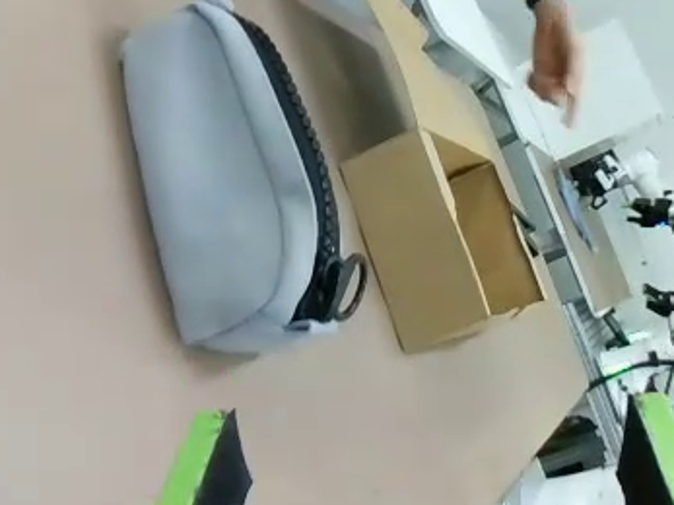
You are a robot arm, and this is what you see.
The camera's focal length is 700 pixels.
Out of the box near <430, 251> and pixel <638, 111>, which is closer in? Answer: the box near <430, 251>
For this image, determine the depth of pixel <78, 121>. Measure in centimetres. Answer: 37.3 cm
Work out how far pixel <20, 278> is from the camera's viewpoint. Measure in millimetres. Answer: 304 mm
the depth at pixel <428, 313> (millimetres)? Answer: 600 mm
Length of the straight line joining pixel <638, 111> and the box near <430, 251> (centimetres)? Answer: 200.9 cm
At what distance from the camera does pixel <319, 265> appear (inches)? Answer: 14.9 in
